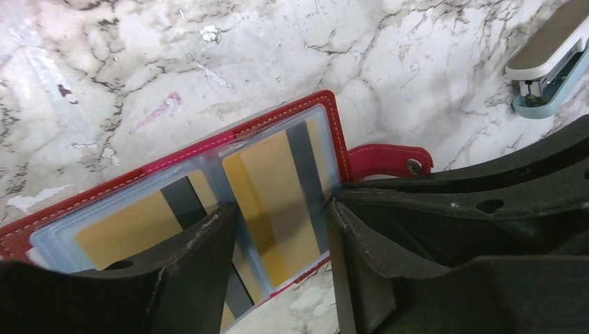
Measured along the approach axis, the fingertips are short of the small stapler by 113 mm.
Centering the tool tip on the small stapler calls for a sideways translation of 190 mm right.
